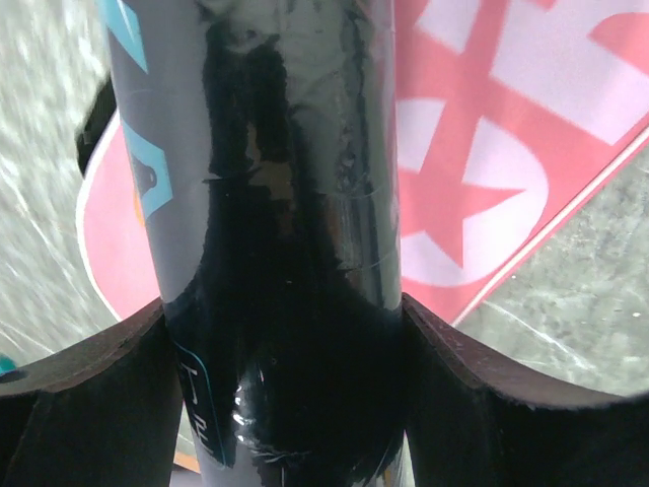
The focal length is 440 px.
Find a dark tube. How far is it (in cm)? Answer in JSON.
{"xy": [253, 91], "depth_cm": 8.0}
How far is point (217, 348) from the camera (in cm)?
9.8
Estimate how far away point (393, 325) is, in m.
0.110
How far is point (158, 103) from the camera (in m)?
0.084
